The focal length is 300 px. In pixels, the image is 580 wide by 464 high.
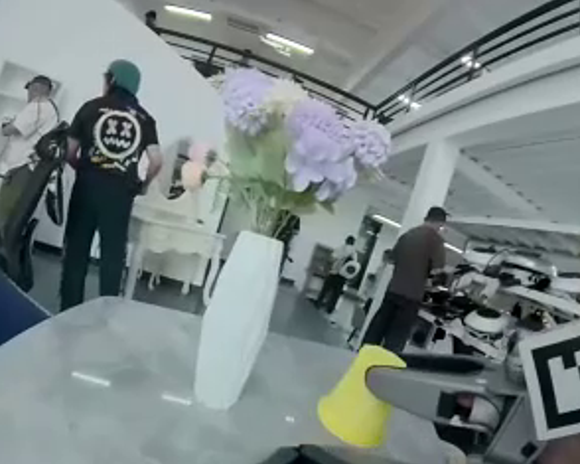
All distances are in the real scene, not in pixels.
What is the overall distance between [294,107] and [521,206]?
15.404 ft

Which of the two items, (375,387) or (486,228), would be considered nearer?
(375,387)

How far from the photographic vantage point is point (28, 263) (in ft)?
3.950

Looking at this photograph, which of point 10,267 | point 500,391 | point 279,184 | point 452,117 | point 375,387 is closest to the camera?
point 500,391

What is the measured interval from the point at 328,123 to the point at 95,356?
391 mm

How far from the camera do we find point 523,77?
184.2 cm

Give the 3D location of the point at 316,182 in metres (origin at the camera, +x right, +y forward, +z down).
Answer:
(0.023, 0.266, -0.044)

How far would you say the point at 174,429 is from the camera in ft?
0.817

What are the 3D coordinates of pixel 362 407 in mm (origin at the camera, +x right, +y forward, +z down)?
(64, 225, 150)

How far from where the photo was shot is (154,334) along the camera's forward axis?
45.3 cm

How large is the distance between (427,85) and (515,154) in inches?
63.15

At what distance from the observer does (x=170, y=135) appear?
124.68 inches

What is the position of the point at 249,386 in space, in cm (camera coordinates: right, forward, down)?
(-5.9, 38.8, 22.0)

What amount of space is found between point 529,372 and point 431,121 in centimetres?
347.9

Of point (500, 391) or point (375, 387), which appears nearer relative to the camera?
point (500, 391)

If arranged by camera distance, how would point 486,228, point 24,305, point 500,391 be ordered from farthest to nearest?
point 486,228, point 24,305, point 500,391

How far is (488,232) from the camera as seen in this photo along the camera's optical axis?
2.318 metres

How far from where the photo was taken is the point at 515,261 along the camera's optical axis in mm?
1699

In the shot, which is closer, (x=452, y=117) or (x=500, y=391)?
(x=500, y=391)

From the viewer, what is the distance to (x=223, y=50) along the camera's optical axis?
4.792 meters

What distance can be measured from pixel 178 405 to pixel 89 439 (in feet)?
0.365

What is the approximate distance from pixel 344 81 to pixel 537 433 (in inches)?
322.17

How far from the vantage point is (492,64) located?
2680 mm
